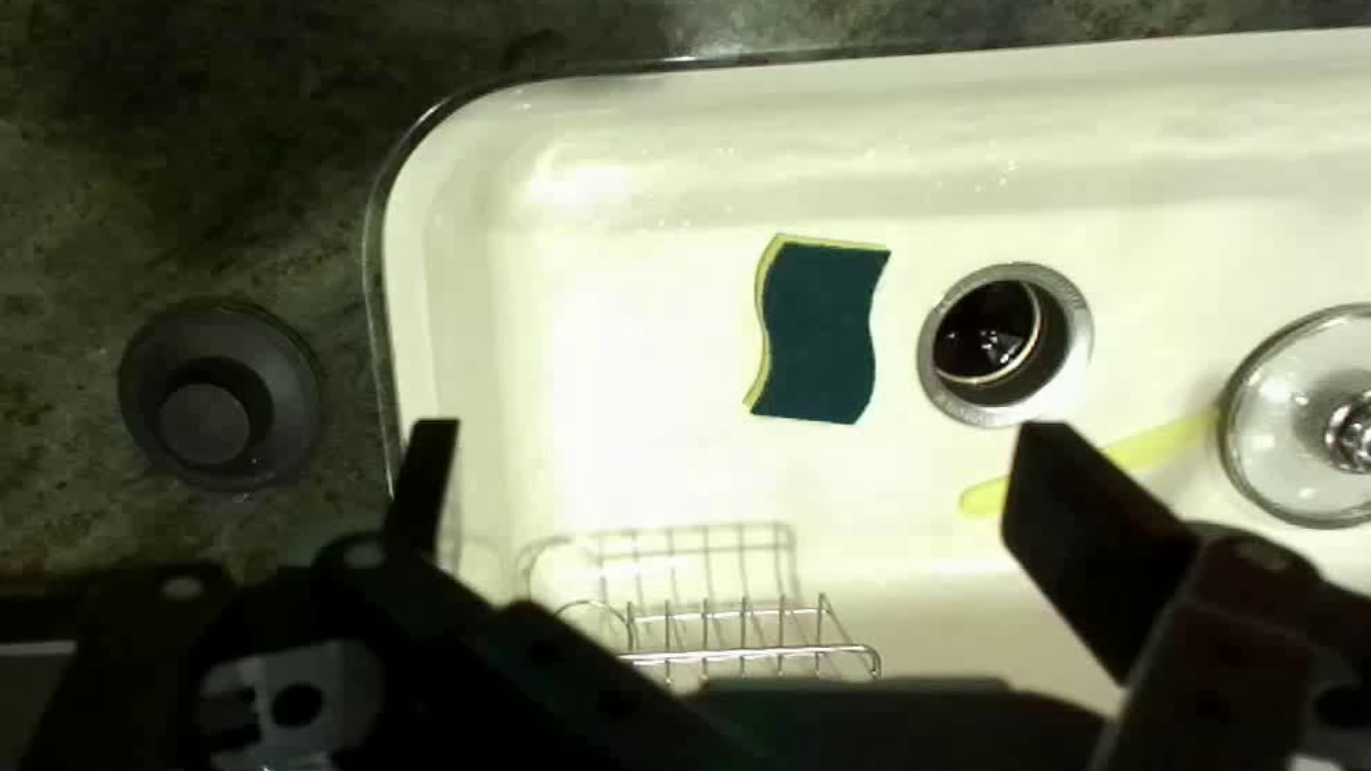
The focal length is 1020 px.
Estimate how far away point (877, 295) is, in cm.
63.9
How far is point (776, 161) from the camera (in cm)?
60.5
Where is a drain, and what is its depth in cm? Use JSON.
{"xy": [1008, 324], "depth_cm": 66.1}
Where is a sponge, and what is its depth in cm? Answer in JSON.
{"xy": [817, 273], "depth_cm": 63.2}
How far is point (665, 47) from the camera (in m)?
0.38
